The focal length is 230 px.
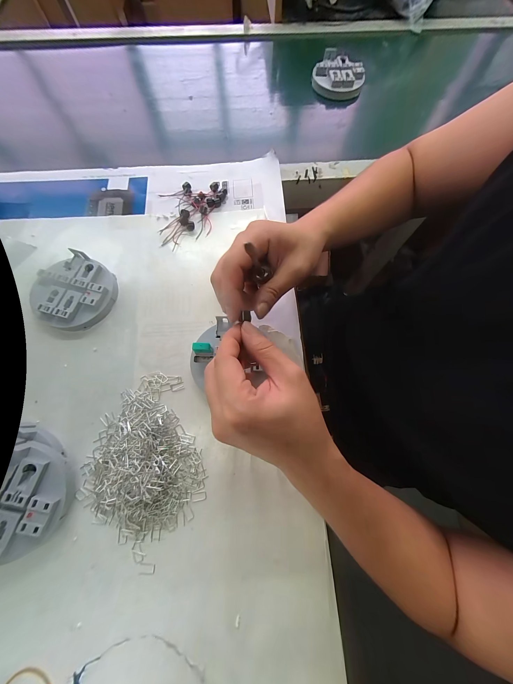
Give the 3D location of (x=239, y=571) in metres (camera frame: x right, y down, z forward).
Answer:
(-0.017, 0.235, 0.236)

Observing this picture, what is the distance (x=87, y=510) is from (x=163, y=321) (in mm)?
226

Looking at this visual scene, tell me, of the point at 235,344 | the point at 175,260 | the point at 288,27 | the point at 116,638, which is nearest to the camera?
the point at 235,344

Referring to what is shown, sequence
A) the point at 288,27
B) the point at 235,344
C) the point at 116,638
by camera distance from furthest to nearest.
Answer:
the point at 288,27 > the point at 116,638 > the point at 235,344

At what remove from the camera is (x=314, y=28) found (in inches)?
20.73

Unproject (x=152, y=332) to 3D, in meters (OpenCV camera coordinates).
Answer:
(-0.139, -0.013, 0.308)

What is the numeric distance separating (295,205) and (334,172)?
79 mm

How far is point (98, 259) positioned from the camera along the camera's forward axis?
1.096 feet

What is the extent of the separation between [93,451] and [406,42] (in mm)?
1063

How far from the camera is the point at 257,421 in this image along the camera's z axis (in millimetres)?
155

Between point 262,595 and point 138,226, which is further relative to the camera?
point 138,226

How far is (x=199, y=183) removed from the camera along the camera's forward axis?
0.387 m

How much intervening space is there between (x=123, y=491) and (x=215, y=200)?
402mm

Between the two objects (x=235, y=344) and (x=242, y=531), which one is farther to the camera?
(x=242, y=531)

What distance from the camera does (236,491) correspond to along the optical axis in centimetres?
25.5

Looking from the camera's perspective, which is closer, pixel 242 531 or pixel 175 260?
pixel 242 531

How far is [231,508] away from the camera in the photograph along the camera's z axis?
251mm

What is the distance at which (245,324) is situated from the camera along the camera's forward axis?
0.660ft

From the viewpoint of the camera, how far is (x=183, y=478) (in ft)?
0.836

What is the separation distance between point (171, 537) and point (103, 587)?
0.074 metres

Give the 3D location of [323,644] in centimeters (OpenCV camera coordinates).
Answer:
(6.3, 28.2, 21.5)

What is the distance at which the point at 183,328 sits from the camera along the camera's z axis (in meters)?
0.312

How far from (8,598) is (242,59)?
1003 millimetres
